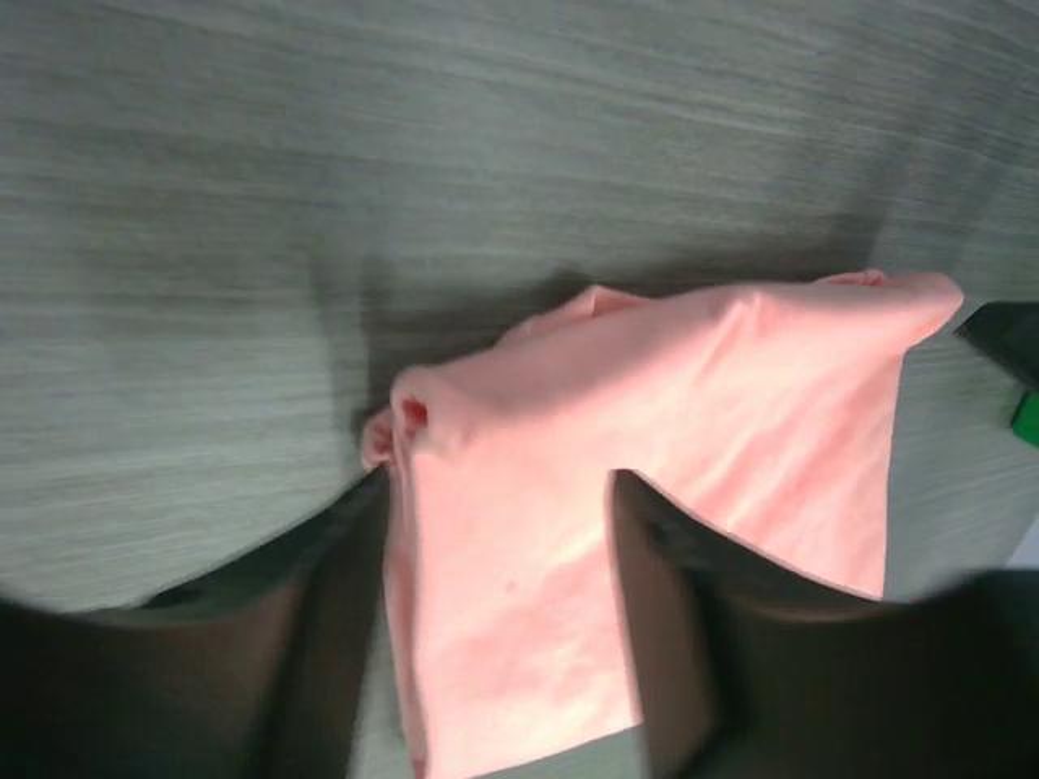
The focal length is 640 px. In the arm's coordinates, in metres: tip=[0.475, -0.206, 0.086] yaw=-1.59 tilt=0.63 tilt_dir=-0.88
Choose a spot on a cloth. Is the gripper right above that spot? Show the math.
Cloth: at (744, 396)
Going straight down, the gripper lands at: (460, 422)
Gap right in the picture ≈ 0.122 m
Gap up in the picture ≈ -0.029 m (as if seen from straight overhead; perspective puts the point's pixel above the landing spot)
Picture right, in the arm's axes = (cos(yaw), sin(yaw)) = (cos(-1.59), sin(-1.59)) = (-0.019, -1.000)
Picture up, in the arm's axes = (-sin(yaw), cos(yaw)) = (1.000, -0.019)
Move = gap right * picture right + gap up * picture up = 0.122 * (-0.019, -1.000) + (-0.029) * (1.000, -0.019) = (-0.031, -0.121) m
New position = tip + move = (0.475, -0.206) + (-0.031, -0.121) = (0.444, -0.327) m
Length of the move = sqrt((-0.031)^2 + (-0.121)^2) = 0.125 m
Lined up (within 0.02 m)? 0.125 >= 0.02, so no
